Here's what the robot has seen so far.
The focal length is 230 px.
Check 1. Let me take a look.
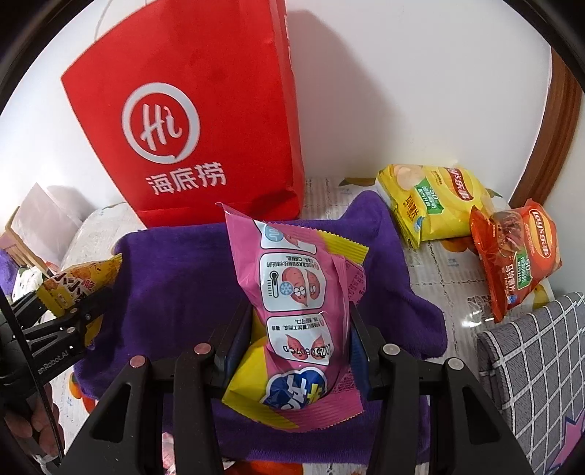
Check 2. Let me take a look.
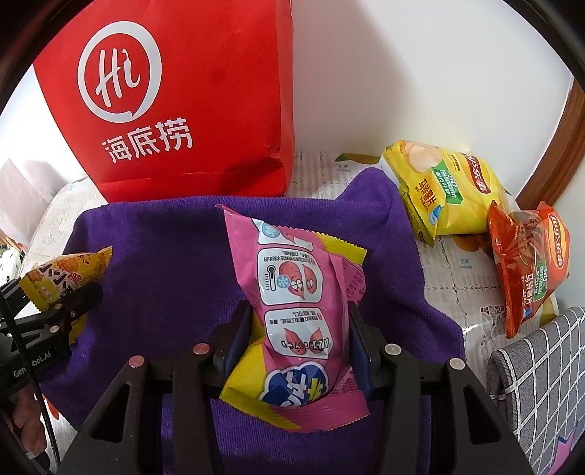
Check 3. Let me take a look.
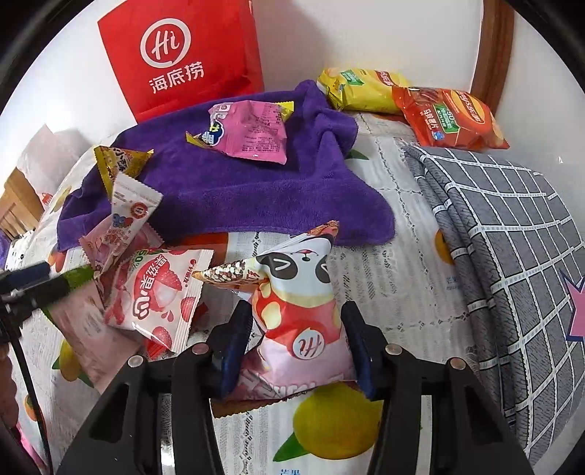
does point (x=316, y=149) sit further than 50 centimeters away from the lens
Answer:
No.
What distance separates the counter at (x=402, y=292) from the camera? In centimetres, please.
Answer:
13.9 centimeters.
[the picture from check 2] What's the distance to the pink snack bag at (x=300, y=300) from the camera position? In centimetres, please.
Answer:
8.5 centimeters.
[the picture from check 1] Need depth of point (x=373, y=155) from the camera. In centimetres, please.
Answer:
29.8 centimeters.
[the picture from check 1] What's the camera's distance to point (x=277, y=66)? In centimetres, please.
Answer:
12.1 centimeters.
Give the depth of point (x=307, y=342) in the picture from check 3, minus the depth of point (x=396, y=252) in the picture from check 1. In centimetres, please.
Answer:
-11.6 centimeters.
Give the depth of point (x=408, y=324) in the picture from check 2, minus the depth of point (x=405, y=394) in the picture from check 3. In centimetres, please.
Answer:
6.8 centimeters.
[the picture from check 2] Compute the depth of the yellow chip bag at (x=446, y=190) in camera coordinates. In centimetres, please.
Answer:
15.7 centimeters.
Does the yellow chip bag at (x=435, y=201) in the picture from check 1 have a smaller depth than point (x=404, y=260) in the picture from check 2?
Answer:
No.
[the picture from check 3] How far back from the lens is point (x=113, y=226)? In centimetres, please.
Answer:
12.2 centimeters.
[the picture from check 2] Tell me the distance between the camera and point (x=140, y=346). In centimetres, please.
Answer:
13.3 centimeters.
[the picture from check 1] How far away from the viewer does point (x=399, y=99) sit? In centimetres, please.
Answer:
22.6 centimeters.
